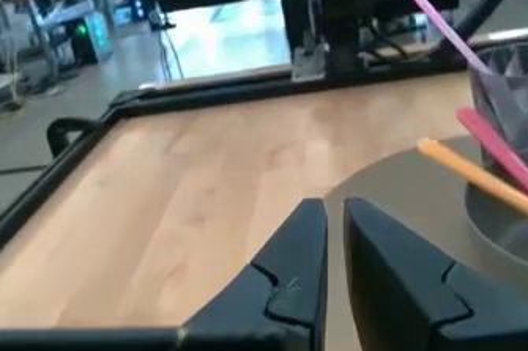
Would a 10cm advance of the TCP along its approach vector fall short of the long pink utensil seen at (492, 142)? Yes.
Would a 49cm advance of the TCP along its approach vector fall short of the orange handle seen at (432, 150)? No.
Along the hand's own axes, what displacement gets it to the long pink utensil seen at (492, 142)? Right by 14.5cm; down by 8.5cm; forward by 25.6cm.
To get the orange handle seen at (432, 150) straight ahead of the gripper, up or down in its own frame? Down.
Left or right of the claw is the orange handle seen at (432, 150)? Right.
